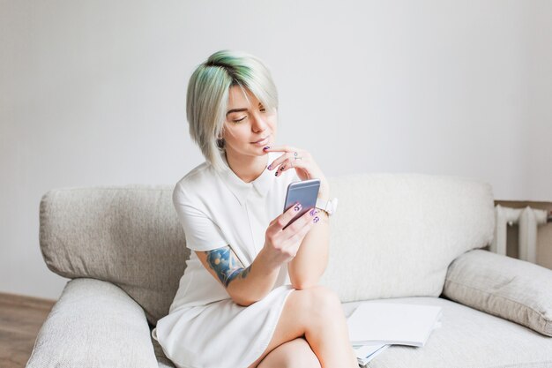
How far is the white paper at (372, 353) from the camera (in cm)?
166.0
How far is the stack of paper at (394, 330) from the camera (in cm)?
180.9
